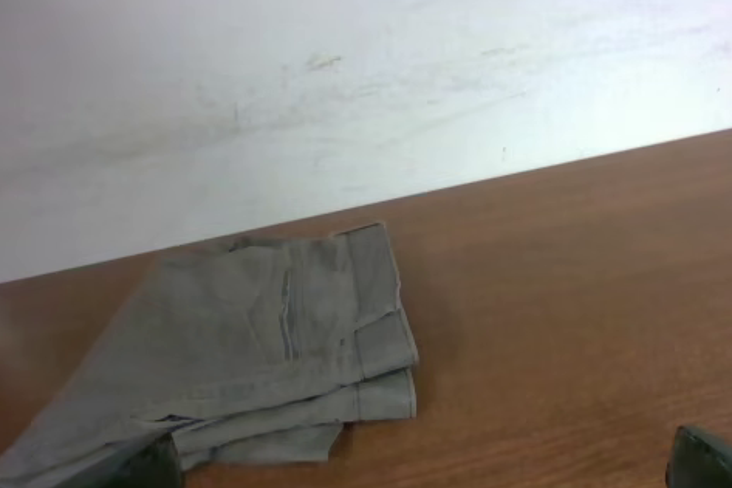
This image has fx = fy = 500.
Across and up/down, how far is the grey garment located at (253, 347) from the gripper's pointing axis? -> left: 0.131 metres; down: 0.139 metres
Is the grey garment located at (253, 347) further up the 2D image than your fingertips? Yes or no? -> yes
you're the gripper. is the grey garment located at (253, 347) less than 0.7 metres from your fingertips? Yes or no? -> yes
